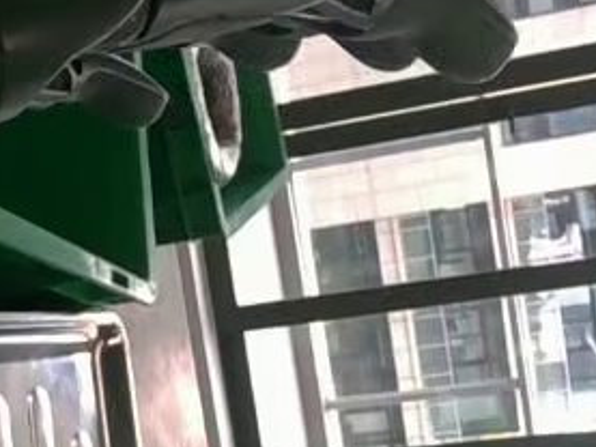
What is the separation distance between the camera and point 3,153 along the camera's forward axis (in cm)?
55.4

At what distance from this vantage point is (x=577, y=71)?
2.247 meters

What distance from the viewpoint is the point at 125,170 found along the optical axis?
0.535m

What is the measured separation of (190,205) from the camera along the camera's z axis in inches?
25.84
